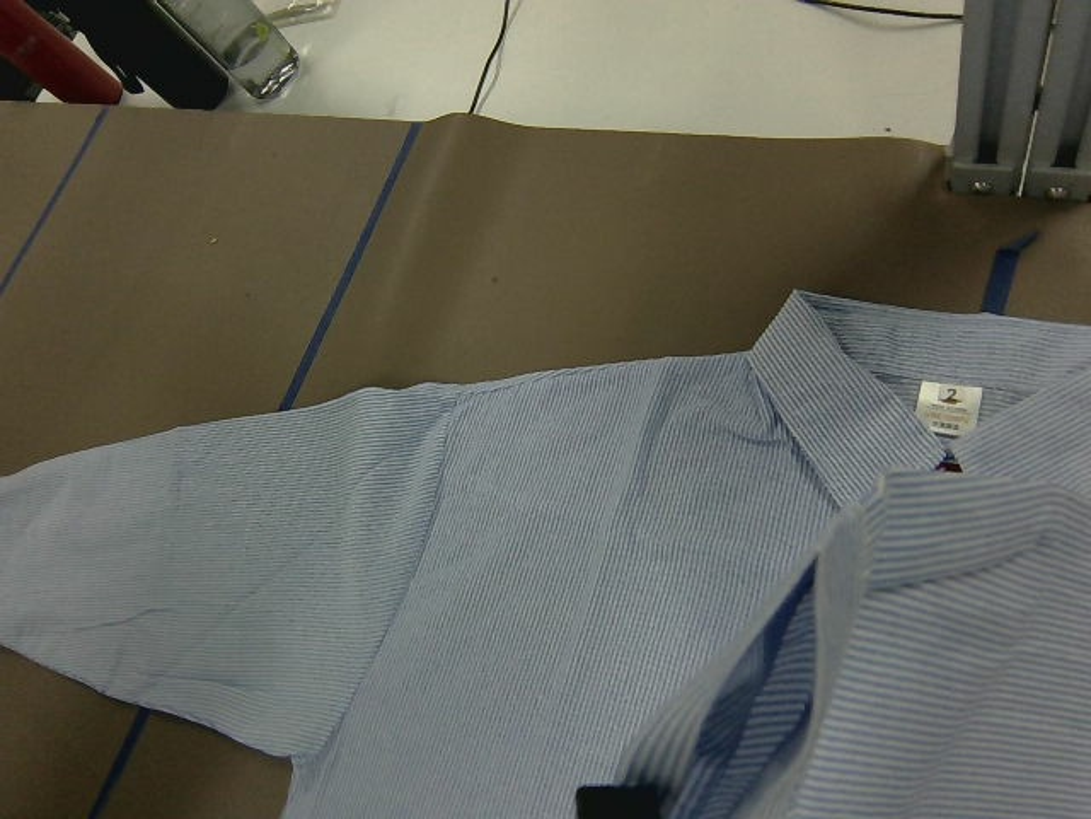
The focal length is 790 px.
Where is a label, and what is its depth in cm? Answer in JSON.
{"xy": [948, 408], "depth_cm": 36.8}
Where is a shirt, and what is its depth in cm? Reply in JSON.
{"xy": [430, 592], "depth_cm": 43.8}
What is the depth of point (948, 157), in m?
0.39
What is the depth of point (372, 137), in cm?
60.1
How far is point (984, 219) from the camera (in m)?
0.39
